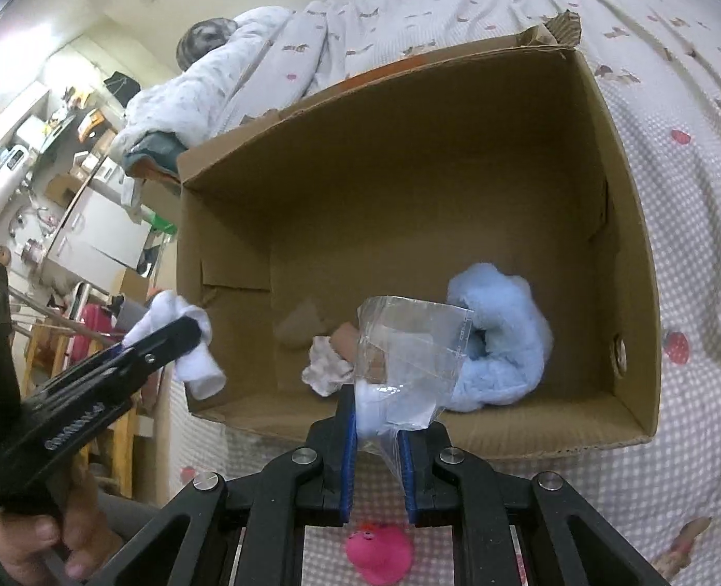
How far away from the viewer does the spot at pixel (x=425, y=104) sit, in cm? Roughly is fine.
16 cm
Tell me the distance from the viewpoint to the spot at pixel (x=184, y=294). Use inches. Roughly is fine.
9 in
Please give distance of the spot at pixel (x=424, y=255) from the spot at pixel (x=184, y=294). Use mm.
183 mm
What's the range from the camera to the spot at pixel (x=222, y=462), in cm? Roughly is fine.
28 cm
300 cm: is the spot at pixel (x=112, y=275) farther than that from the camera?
no
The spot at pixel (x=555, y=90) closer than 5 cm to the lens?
no
